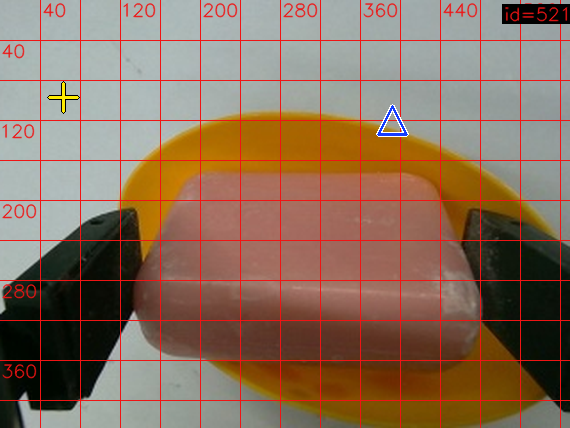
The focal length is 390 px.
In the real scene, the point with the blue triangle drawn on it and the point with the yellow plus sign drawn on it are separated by 19cm, point to point.
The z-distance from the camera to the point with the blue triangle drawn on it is 17cm.
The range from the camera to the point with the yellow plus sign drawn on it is 23cm.
